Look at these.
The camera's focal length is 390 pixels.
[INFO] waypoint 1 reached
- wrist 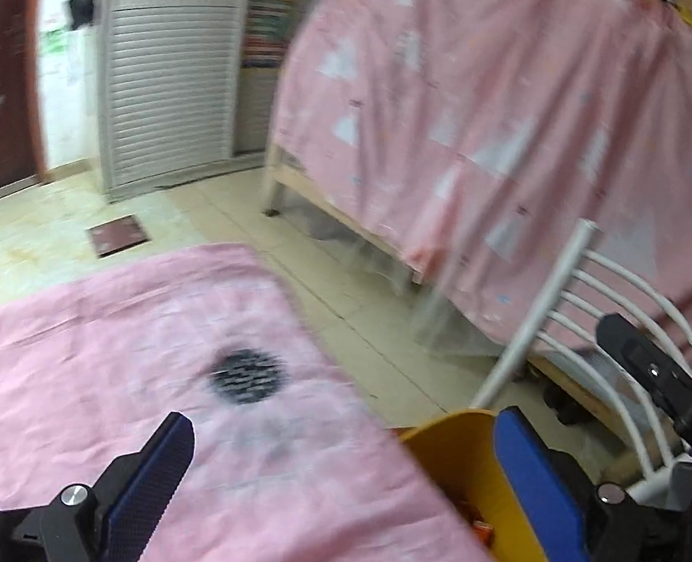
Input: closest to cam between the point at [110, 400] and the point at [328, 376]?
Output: point at [110, 400]
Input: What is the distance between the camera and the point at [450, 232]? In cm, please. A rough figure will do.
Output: 120
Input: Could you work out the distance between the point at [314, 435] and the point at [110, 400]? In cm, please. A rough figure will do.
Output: 15
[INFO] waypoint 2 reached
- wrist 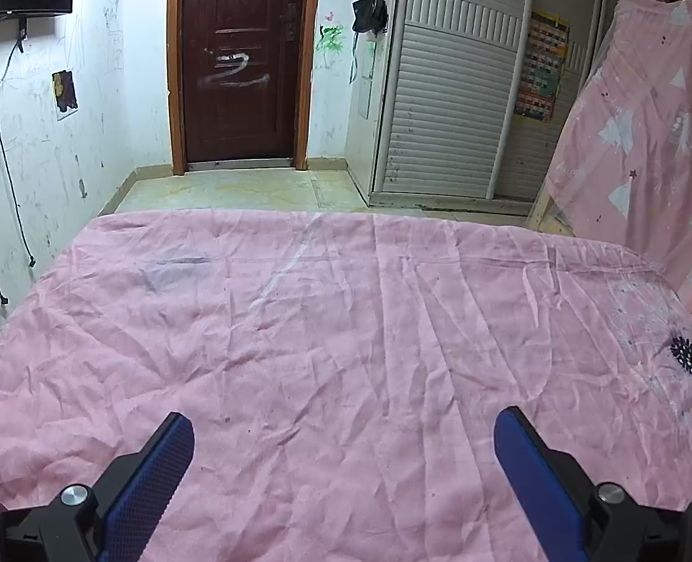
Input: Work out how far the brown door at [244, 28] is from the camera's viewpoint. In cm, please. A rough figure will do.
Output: 200
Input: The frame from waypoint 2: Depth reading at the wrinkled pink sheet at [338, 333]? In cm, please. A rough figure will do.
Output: 21
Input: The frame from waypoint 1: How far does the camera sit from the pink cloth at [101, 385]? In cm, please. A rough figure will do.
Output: 23
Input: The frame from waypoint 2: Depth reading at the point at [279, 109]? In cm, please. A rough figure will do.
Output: 236
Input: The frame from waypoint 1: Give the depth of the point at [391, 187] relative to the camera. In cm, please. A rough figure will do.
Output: 137
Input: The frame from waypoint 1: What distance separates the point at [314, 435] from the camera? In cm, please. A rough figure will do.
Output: 24
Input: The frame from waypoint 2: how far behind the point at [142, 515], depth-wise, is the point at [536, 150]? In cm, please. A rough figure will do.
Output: 206
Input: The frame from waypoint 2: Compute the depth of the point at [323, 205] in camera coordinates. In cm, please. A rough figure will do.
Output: 211
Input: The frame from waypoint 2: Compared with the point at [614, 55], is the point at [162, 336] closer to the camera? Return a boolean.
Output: True
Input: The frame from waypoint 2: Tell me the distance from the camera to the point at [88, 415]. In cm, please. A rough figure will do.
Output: 14
